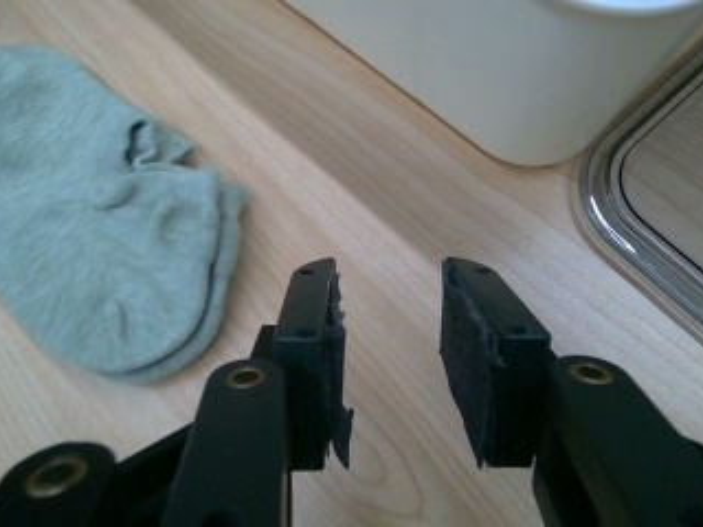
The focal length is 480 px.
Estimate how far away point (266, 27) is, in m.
0.197
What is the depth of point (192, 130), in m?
0.185
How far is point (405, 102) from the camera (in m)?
0.181
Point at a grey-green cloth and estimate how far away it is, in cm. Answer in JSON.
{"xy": [93, 225], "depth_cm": 16.8}
